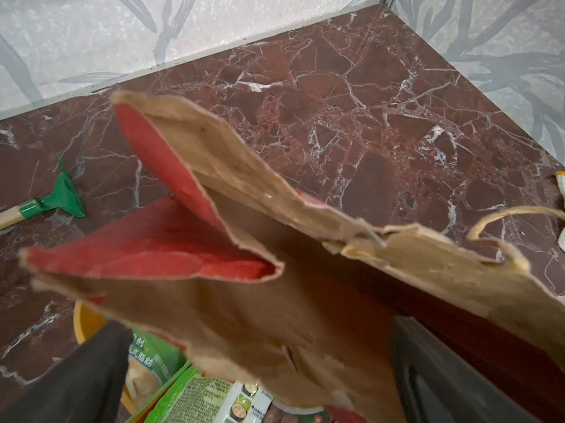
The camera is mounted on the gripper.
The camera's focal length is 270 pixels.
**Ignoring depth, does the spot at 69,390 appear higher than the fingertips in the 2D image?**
no

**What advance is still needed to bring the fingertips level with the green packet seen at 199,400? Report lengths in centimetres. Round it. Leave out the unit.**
5

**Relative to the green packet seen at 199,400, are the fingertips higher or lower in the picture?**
higher

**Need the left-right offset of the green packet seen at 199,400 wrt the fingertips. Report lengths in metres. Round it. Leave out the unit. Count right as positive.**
-0.04

